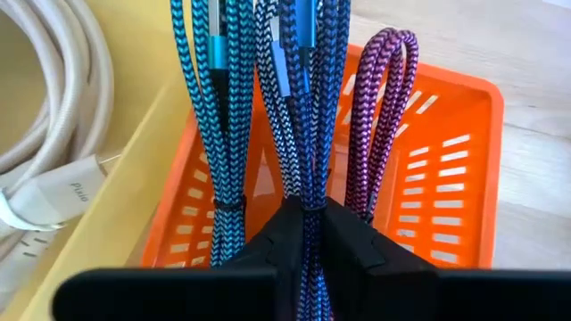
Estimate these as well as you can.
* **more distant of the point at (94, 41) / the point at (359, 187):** the point at (94, 41)
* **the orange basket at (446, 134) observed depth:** 12.7 centimeters
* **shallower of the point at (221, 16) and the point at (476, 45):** the point at (221, 16)
